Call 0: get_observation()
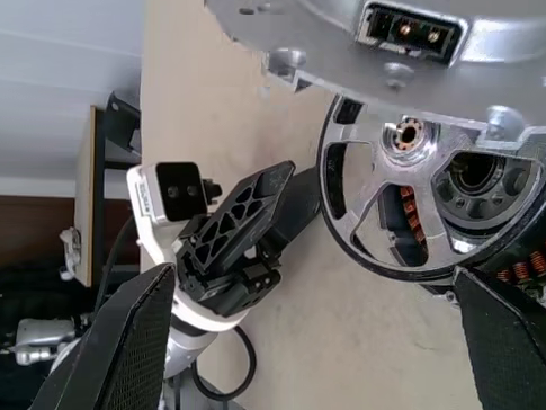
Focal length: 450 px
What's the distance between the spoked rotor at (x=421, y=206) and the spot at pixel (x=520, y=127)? About 60 mm, straight-line.
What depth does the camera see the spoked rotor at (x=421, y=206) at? The camera is 134 mm from the spoked rotor at (x=421, y=206).
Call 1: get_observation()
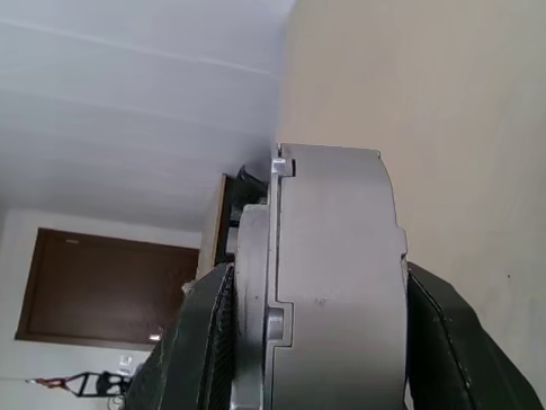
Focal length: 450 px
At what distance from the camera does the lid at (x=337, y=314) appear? Around 76 mm.
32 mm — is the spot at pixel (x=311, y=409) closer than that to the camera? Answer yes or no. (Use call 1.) No.
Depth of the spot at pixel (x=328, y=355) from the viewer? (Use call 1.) The camera is 74 mm from the spot at pixel (x=328, y=355).
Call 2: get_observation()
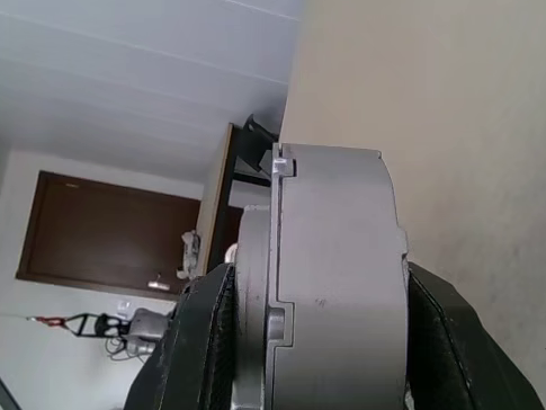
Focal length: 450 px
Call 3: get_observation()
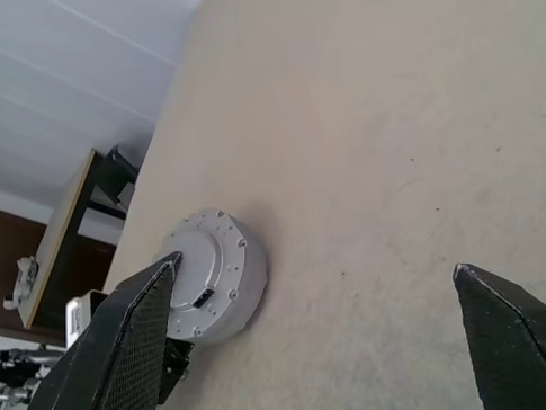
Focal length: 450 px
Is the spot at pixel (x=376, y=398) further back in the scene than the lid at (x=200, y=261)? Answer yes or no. No.
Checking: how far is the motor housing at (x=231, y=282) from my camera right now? Close to 277 mm.
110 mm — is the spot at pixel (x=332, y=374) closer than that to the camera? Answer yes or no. No.
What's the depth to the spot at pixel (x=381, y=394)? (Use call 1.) Looks like 75 mm.
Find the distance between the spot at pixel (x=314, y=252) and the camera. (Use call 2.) I'd estimate 81 mm.
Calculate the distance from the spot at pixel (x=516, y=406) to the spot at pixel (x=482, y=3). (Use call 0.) 75 mm or so.
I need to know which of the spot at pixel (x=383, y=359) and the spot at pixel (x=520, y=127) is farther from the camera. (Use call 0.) The more distant is the spot at pixel (x=383, y=359).
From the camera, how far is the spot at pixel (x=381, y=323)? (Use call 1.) 76 mm.
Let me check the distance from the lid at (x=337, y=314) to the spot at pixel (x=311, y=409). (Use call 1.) Roughly 16 mm in a straight line.
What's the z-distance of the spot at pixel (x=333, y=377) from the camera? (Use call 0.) Approximately 243 mm.
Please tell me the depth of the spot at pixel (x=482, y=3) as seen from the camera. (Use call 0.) It's about 88 mm away.
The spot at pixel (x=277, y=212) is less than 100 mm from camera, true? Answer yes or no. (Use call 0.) No.
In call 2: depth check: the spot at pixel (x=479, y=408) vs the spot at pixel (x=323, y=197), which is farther The spot at pixel (x=323, y=197) sits farther back.
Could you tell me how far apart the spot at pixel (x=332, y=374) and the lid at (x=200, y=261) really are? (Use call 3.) approx 116 mm
